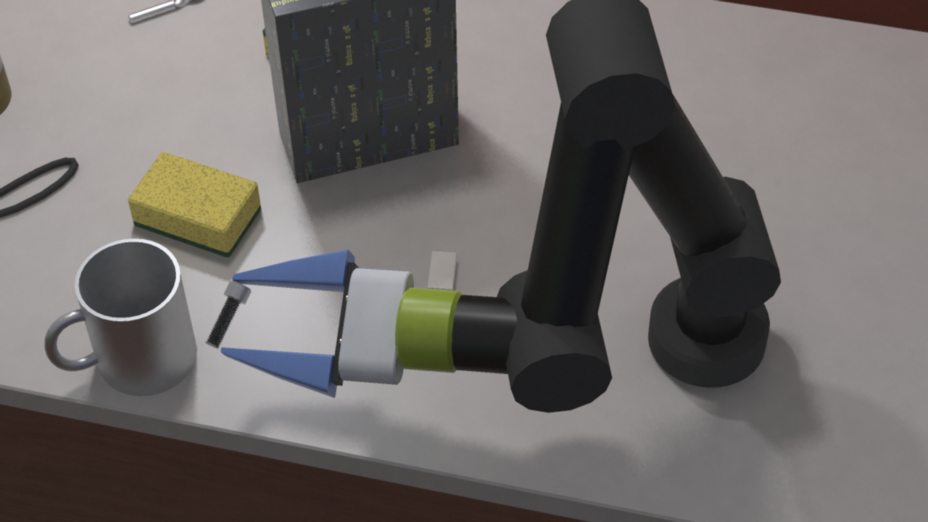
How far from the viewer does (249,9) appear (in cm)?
172.2

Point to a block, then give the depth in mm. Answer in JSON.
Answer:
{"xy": [442, 270], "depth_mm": 1500}

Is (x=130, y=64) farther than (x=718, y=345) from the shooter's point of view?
Yes

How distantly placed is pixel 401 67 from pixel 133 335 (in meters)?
0.333

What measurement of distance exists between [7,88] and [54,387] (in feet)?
1.120

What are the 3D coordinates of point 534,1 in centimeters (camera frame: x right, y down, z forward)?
(6.9, -25.6, 172.5)

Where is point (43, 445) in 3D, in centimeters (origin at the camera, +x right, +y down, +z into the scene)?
(-56.2, 24.7, 234.7)

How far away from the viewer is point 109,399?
4.706 ft

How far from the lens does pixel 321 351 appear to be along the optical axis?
57.58 inches

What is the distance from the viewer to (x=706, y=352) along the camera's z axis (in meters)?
1.414

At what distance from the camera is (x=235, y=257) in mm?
1527

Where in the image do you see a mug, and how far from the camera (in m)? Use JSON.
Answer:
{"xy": [136, 341], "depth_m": 1.379}

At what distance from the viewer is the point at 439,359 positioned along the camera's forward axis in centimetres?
129.2

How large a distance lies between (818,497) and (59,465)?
1.261 meters

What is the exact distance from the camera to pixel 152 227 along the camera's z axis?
60.56 inches

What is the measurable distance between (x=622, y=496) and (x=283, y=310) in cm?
33.3

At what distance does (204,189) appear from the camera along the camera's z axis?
152.8 centimetres

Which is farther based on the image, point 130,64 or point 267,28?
point 130,64

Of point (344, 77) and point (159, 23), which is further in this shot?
point (159, 23)
